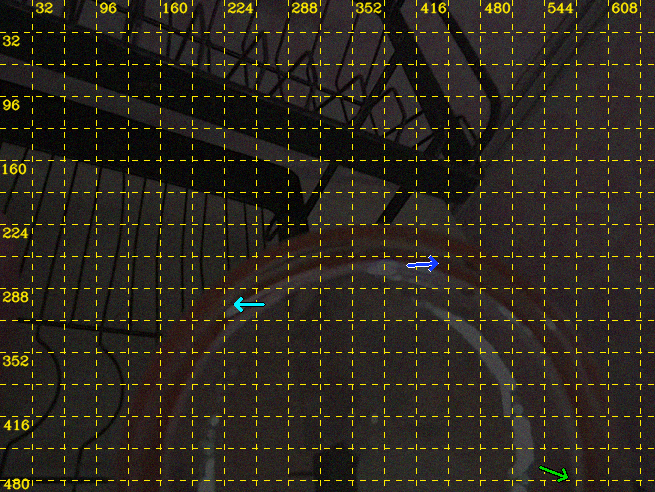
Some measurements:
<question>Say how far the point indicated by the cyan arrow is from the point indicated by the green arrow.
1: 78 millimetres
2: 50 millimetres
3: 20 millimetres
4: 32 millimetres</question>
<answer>2</answer>
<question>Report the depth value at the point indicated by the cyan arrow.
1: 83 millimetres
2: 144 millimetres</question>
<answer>1</answer>
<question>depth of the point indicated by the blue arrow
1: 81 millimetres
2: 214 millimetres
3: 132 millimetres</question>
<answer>1</answer>
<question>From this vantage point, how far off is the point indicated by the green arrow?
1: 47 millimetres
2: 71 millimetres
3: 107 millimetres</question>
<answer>2</answer>
